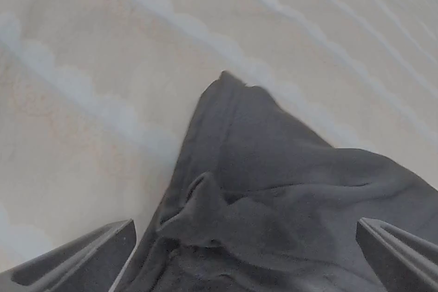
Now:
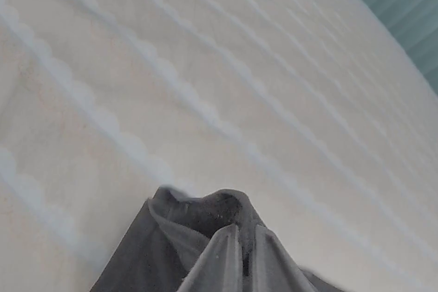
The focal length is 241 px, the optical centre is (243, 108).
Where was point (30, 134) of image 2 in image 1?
[69, 22]
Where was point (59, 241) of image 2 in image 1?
[117, 137]
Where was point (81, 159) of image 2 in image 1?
[134, 41]
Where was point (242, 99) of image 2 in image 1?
out of view
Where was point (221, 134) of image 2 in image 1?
[284, 16]
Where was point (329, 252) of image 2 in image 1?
[407, 145]
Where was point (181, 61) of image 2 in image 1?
out of view
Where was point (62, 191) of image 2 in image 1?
[115, 77]
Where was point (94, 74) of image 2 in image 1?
out of view
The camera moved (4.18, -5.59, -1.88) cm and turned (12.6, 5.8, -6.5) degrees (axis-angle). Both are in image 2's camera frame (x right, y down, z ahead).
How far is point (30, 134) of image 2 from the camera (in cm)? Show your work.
In image 1: (69, 22)
Lens distortion: too large to triangulate
Depth ≈ 13.8 cm
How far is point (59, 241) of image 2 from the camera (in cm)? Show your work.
In image 1: (117, 137)
Lens distortion: too large to triangulate
Depth ≈ 12.1 cm
